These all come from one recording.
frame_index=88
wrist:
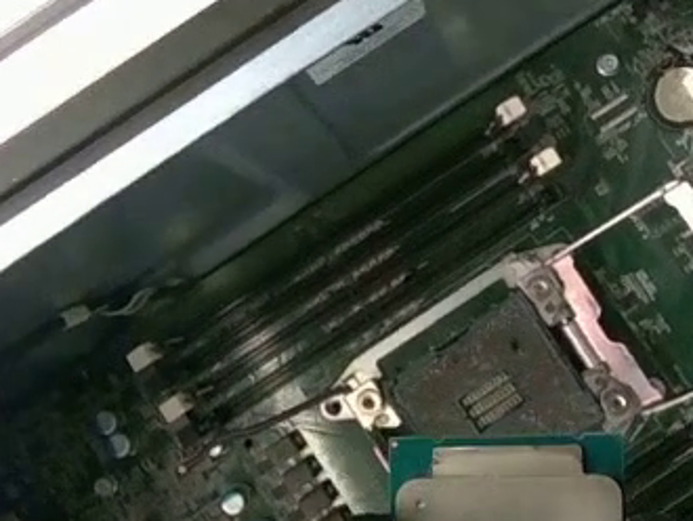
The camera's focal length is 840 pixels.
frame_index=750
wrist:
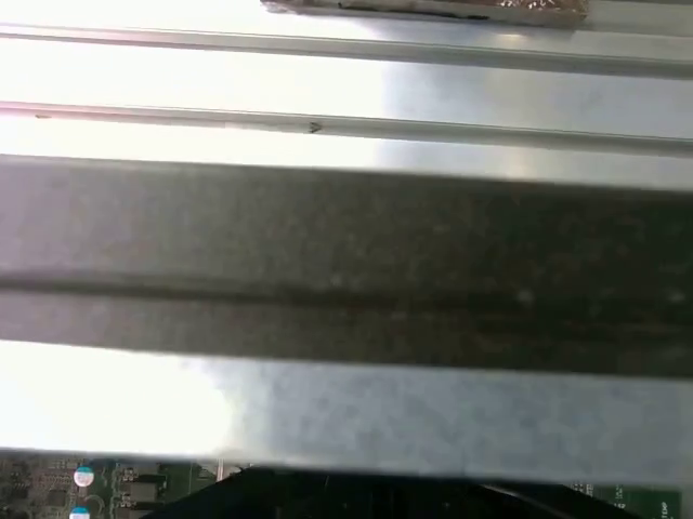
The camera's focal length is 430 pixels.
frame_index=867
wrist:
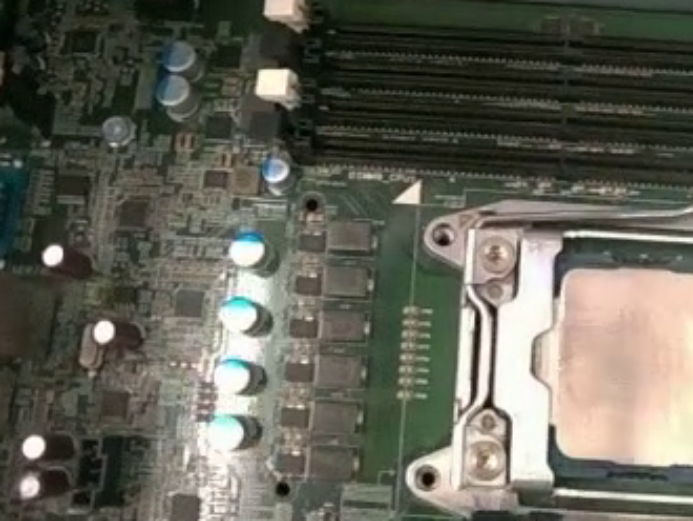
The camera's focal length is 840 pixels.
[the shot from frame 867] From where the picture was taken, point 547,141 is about 7.8 inches away.
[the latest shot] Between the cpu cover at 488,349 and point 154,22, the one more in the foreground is the cpu cover at 488,349.
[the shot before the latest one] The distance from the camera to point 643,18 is 8.3 inches.
